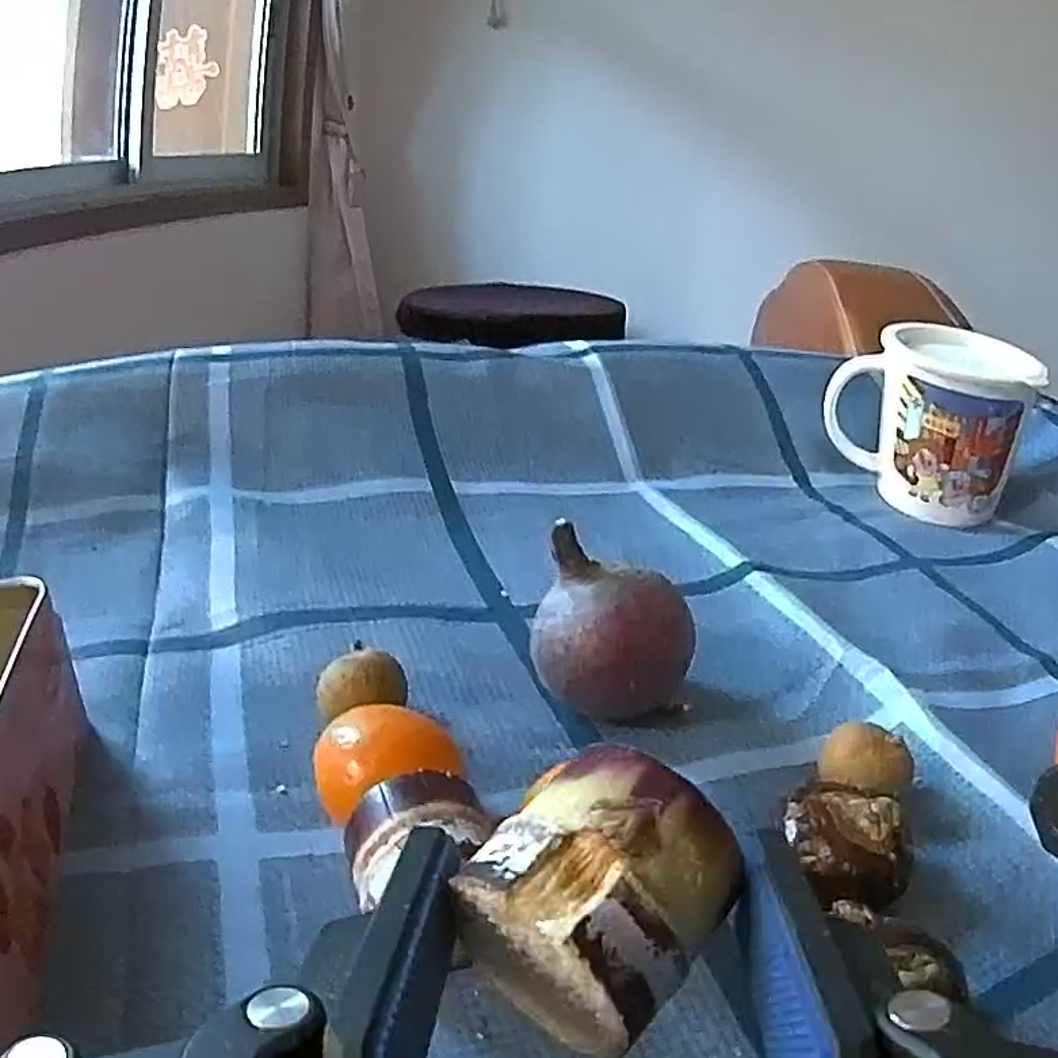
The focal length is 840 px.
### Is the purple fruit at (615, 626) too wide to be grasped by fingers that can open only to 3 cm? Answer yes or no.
yes

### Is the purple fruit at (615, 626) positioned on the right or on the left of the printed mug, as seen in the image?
left

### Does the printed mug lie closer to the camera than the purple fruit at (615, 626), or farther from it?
farther

